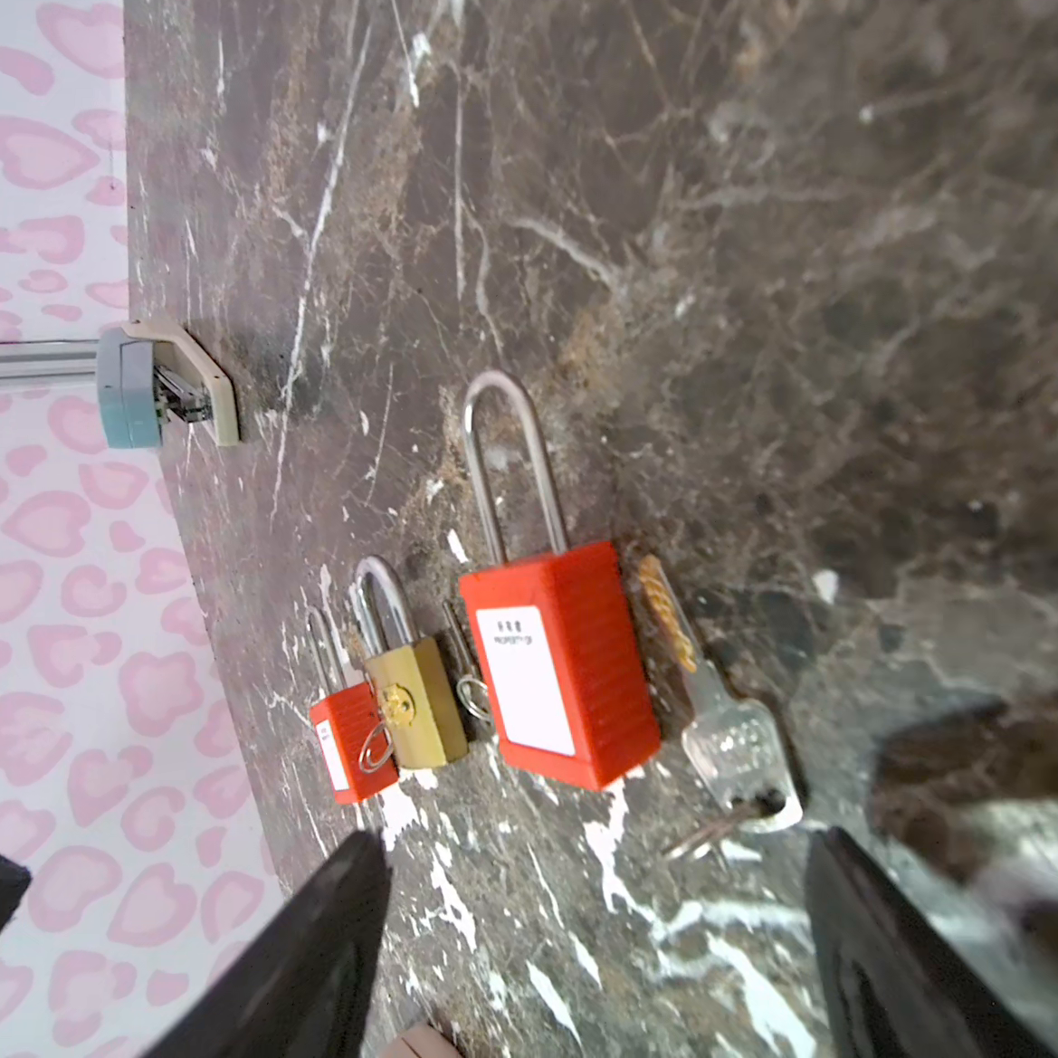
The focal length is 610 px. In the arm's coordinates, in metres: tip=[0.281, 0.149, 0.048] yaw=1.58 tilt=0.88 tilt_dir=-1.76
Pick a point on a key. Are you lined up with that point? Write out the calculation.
Key: at (731, 738)
Spot straight below the gripper: (738, 751)
Error right in the picture ≈ -0.002 m
Error up in the picture ≈ 0.002 m
Picture right, in the arm's axes = (cos(yaw), sin(yaw)) = (cos(1.58), sin(1.58)) = (-0.009, 1.000)
Picture up, in the arm's axes = (-sin(yaw), cos(yaw)) = (-1.000, -0.009)
Move = error right * picture right + error up * picture up = -0.002 * (-0.009, 1.000) + 0.002 * (-1.000, -0.009) = (-0.002, -0.002) m
New position = tip + move = (0.281, 0.149) + (-0.002, -0.002) = (0.279, 0.147) m
Length of the move = sqrt((-0.002)^2 + (-0.002)^2) = 0.003 m
Lined up (within 0.02 m)? 0.003 < 0.02, so yes
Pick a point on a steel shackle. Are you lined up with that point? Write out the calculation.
Steel shackle: at (490, 381)
Spot straight below the gripper: (738, 751)
Error right in the picture ≈ -0.062 m
Error up in the picture ≈ 0.062 m
Picture right, in the arm's axes = (cos(yaw), sin(yaw)) = (cos(1.58), sin(1.58)) = (-0.009, 1.000)
Picture up, in the arm's axes = (-sin(yaw), cos(yaw)) = (-1.000, -0.009)
Move = error right * picture right + error up * picture up = -0.062 * (-0.009, 1.000) + 0.062 * (-1.000, -0.009) = (-0.061, -0.063) m
New position = tip + move = (0.281, 0.149) + (-0.061, -0.063) = (0.220, 0.086) m
Length of the move = sqrt((-0.061)^2 + (-0.063)^2) = 0.088 m
Lined up (within 0.02 m)? 0.088 >= 0.02, so no
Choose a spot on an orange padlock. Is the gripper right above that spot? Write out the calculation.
Orange padlock: at (550, 618)
Spot straight below the gripper: (738, 751)
Error right in the picture ≈ -0.032 m
Error up in the picture ≈ 0.021 m
Picture right, in the arm's axes = (cos(yaw), sin(yaw)) = (cos(1.58), sin(1.58)) = (-0.009, 1.000)
Picture up, in the arm's axes = (-sin(yaw), cos(yaw)) = (-1.000, -0.009)
Move = error right * picture right + error up * picture up = -0.032 * (-0.009, 1.000) + 0.021 * (-1.000, -0.009) = (-0.021, -0.032) m
New position = tip + move = (0.281, 0.149) + (-0.021, -0.032) = (0.260, 0.117) m
Length of the move = sqrt((-0.021)^2 + (-0.032)^2) = 0.038 m
Lined up (within 0.02 m)? 0.038 >= 0.02, so no
